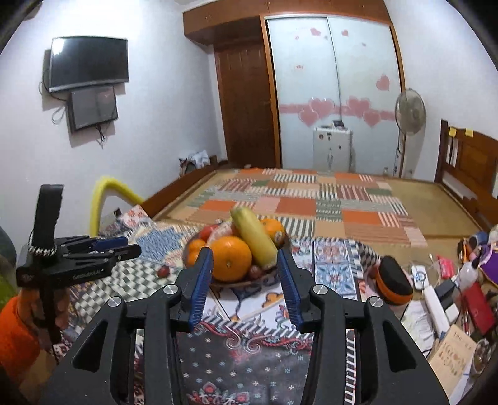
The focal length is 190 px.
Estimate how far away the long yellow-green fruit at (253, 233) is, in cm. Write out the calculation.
Actual size ≈ 10.5 cm
Edges: (238, 208), (273, 266)
Size in the image = √((273 − 238)² + (266 − 208)²) = 68 px
Distance from the camera = focal length × actual size ÷ size in the image = 190 × 10.5 ÷ 68 = 29.3 cm
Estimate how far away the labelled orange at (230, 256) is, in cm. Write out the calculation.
Actual size ≈ 6.5 cm
Edges: (229, 235), (233, 281)
Size in the image = √((233 − 229)² + (281 − 235)²) = 46 px
Distance from the camera = focal length × actual size ÷ size in the image = 190 × 6.5 ÷ 46 = 26.8 cm
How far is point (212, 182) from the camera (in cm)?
130.2
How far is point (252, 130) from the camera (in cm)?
266.6
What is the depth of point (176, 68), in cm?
171.8
